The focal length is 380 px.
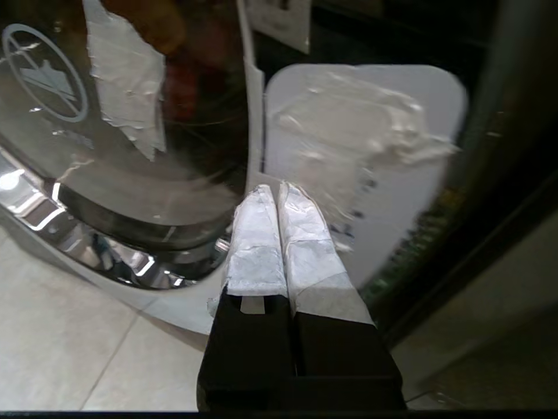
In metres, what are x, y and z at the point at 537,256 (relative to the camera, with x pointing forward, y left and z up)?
(0.308, -0.200, -0.036)

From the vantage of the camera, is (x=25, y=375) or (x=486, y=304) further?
(x=25, y=375)

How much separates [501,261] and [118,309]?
0.618m

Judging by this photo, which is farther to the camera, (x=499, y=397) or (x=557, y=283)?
(x=499, y=397)

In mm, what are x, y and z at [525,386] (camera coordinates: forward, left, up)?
(421, -262, -188)

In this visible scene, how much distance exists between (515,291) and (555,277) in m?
0.039

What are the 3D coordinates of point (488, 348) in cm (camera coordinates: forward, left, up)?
(40.5, -21.5, -14.4)

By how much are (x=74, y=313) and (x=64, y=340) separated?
5.1cm

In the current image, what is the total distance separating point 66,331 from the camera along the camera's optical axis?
2.106 ft

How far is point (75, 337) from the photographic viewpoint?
0.637 metres

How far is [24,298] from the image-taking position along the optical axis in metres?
0.665

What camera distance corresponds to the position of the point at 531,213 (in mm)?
302

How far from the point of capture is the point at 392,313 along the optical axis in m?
0.527

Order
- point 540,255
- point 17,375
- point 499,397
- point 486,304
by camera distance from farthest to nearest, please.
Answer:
point 17,375
point 499,397
point 486,304
point 540,255

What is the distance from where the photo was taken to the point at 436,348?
0.465 meters

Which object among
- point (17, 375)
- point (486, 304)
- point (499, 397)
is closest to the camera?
point (486, 304)

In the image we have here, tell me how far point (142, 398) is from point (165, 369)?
2.27 inches

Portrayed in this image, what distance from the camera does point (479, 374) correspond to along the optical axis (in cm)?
44.7

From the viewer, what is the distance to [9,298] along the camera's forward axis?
2.168 ft

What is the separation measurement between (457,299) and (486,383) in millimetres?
137

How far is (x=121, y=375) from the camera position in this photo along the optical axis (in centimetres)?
61.2

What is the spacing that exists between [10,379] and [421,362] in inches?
25.33

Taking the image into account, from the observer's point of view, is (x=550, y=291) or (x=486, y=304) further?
(x=486, y=304)
